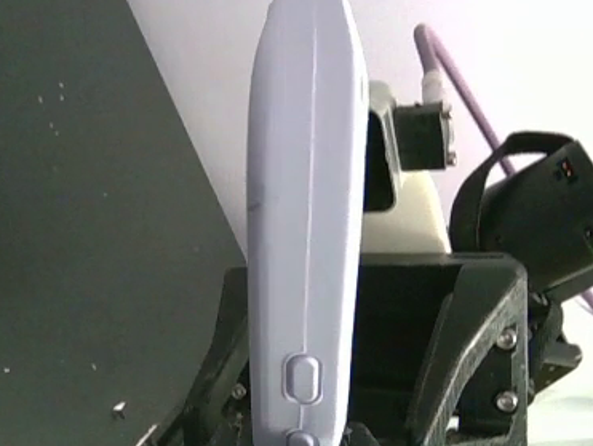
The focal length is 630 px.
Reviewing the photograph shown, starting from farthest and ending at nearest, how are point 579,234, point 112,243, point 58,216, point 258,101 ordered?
point 112,243, point 58,216, point 579,234, point 258,101

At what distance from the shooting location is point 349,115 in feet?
0.23

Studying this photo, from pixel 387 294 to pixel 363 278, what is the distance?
0.033 ft

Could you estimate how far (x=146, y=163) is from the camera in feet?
1.93

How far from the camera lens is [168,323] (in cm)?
51.4

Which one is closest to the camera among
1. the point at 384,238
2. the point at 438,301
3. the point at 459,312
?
the point at 459,312

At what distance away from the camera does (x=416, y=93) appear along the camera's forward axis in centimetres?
72.1

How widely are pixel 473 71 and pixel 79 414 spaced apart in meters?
0.55

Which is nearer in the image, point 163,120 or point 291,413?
point 291,413

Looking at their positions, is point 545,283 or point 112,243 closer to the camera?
point 545,283

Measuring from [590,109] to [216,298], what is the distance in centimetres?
44.9

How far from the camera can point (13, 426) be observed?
1.064 ft

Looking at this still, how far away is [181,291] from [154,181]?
4.36 inches

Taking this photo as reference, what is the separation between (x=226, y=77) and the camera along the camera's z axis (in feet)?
2.50

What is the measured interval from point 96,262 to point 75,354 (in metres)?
0.08

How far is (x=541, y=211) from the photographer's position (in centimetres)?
27.7

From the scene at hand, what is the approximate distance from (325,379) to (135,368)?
0.40 metres

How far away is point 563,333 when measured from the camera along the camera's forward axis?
1.167 ft

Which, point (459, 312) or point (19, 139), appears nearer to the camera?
point (459, 312)

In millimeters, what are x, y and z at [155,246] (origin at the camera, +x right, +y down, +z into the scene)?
(-122, 21, 546)

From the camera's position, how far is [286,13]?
2.76 inches

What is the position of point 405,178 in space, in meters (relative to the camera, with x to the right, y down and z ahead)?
(0.039, -0.016, 0.228)

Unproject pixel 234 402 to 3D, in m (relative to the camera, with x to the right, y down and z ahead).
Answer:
(-0.017, 0.050, 0.174)
